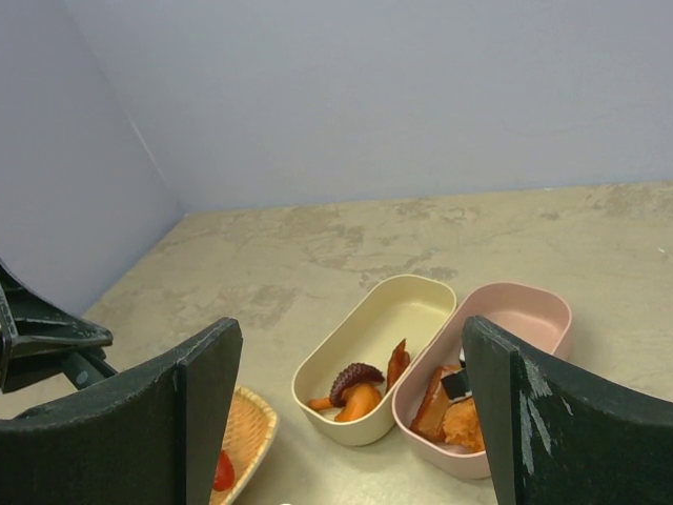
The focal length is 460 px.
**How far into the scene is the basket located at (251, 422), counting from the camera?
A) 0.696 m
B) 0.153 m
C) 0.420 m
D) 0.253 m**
C) 0.420 m

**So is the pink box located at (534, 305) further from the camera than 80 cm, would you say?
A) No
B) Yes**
A) No

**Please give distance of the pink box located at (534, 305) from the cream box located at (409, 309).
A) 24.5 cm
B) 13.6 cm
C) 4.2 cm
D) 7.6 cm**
B) 13.6 cm

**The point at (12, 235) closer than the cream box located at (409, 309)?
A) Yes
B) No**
B) No

